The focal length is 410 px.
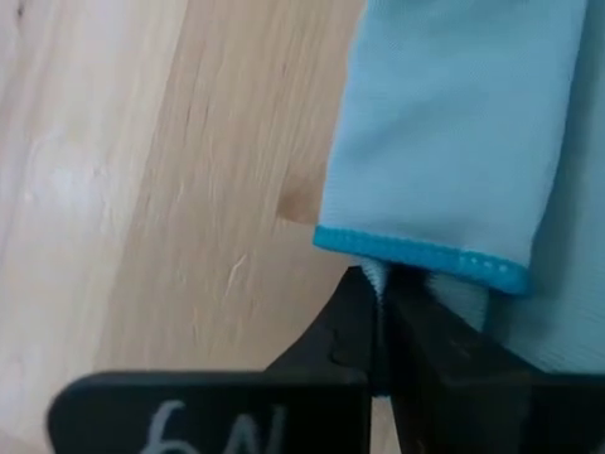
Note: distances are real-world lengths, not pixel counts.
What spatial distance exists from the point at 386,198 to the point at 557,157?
0.038 meters

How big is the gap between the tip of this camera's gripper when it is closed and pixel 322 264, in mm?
16

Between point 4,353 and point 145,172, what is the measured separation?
81mm

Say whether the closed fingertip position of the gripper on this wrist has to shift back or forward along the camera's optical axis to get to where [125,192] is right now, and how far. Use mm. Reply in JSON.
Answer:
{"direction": "forward", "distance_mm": 23}

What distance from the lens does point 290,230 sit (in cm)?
11.8

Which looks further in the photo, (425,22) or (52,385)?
(52,385)

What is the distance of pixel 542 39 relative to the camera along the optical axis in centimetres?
8.5

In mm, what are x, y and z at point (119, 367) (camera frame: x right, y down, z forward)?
(-58, 44, 132)

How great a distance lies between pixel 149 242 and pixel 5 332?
2.49 inches

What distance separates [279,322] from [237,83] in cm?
7.1

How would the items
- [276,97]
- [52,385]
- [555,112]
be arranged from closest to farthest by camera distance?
[555,112] → [276,97] → [52,385]

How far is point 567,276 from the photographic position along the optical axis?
0.086 meters

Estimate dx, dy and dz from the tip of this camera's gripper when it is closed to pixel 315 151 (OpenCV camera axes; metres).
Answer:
(-0.013, -0.040, 0.007)

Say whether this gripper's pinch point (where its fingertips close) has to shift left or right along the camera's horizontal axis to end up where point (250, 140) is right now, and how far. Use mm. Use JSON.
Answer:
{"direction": "left", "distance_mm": 32}

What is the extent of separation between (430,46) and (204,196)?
0.074 metres

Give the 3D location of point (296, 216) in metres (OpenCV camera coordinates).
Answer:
(-0.001, -0.003, 0.117)

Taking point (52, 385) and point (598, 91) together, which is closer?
point (598, 91)

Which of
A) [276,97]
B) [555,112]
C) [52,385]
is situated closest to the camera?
[555,112]

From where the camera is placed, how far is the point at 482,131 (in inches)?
3.49

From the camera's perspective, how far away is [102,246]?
13.4 cm

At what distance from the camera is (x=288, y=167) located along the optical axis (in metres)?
0.118

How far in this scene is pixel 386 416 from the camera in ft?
0.351

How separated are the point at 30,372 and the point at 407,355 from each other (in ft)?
0.435

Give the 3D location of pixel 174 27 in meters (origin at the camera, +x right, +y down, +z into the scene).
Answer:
(-0.039, -0.061, 0.127)

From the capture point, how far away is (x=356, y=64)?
0.332 feet

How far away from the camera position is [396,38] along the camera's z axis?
0.096 meters

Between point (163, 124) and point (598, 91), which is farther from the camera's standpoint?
point (163, 124)
